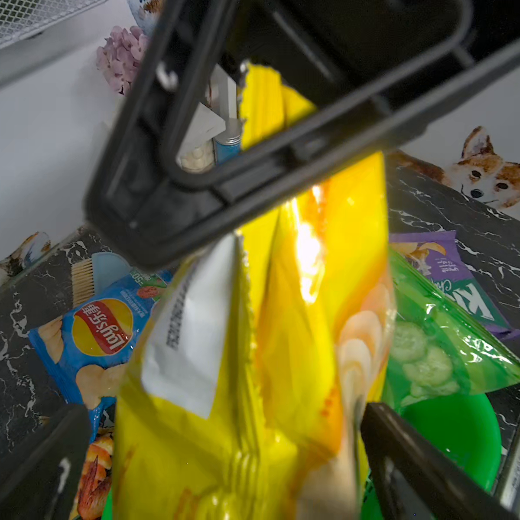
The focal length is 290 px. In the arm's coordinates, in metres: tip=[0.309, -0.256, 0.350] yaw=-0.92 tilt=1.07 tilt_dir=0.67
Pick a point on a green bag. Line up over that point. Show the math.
Green bag: pixel (449, 358)
Going straight down, the gripper lands at: (238, 455)
Gap right in the image ≈ 0.189 m
Gap up in the image ≈ 0.061 m
Image right, in the arm's axes = (cos(yaw), sin(yaw)) = (cos(-0.92), sin(-0.92)) = (0.606, -0.796)
Image up, in the arm's axes = (-sin(yaw), cos(yaw)) = (0.796, 0.606)
Move = gap right × image right + gap up × image up = 0.189 × (0.606, -0.796) + 0.061 × (0.796, 0.606) = (0.163, -0.113) m
New position = tip + move = (0.309, -0.256) + (0.163, -0.113) = (0.472, -0.369) m
Distance to move = √(0.163² + (-0.113)²) = 0.198 m
Lined up before moving (within 0.02 m)? 0.198 ≥ 0.02, so no
